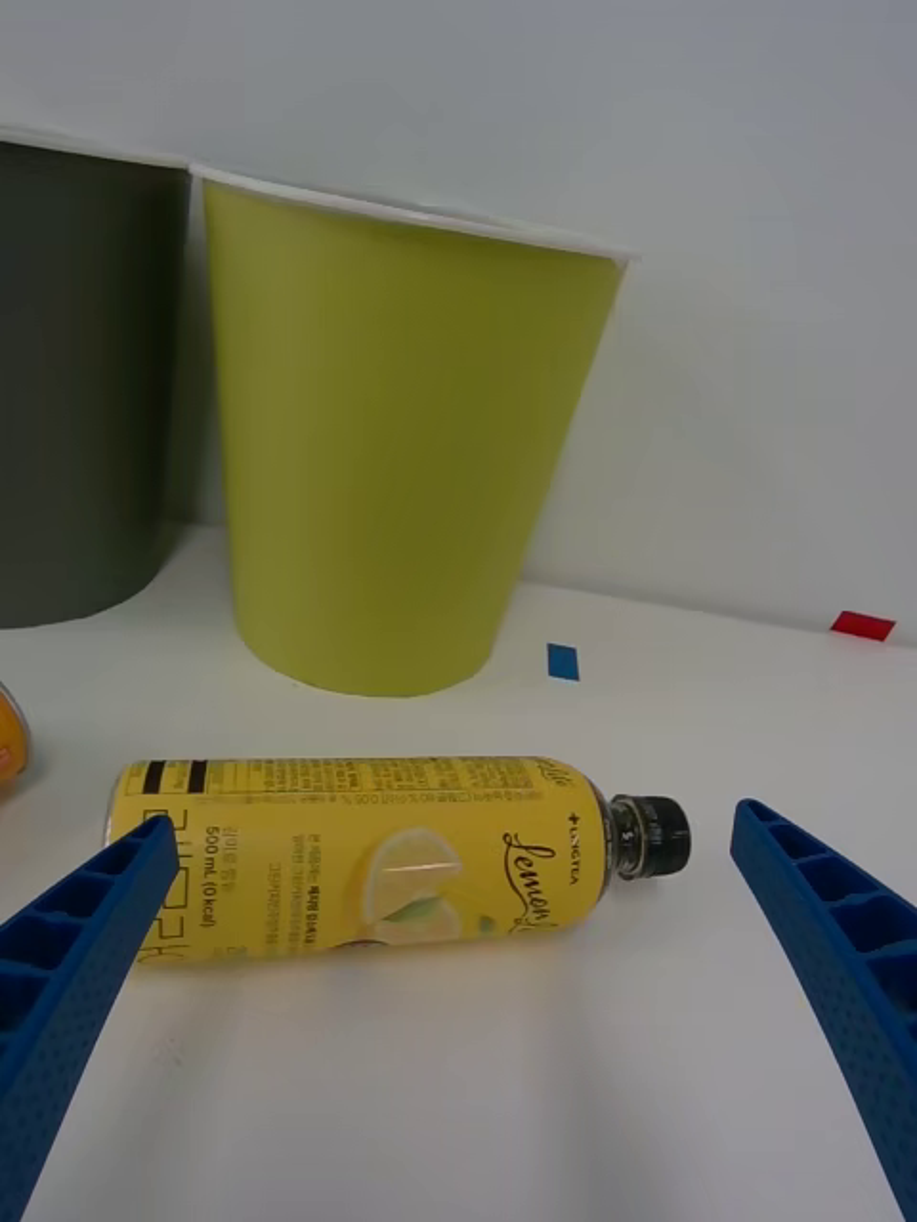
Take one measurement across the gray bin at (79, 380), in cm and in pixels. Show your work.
Physical size ≈ 22.9 cm
Edges: (94, 151), (94, 611)
Size in the image = 611 - 151 = 460 px
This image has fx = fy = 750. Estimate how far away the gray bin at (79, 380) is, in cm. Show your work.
Distance = focal length · physical size / size in the image = 750 · 22.9 / 460 = 37.3 cm
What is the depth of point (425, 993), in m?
0.258
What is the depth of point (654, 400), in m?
0.488
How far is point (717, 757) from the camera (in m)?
0.409
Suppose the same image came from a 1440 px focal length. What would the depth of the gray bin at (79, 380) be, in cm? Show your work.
Distance = focal length · physical size / size in the image = 1440 · 22.9 / 460 = 71.7 cm
